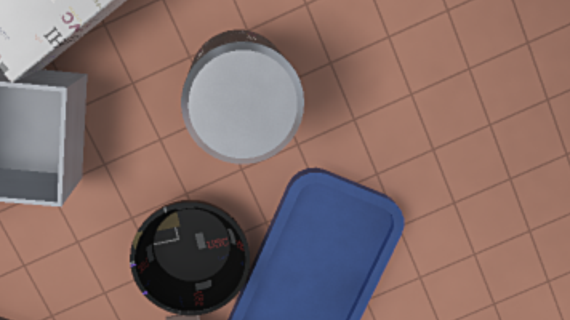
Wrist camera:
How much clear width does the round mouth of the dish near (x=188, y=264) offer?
7 centimeters.
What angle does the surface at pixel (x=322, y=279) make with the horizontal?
0 degrees.
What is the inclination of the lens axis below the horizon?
77 degrees.
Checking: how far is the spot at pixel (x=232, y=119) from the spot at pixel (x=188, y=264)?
18 centimeters.
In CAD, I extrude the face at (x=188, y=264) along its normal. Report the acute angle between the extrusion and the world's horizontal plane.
90 degrees.
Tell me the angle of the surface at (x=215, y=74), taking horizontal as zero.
0 degrees.
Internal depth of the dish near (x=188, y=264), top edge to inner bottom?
3 centimeters.
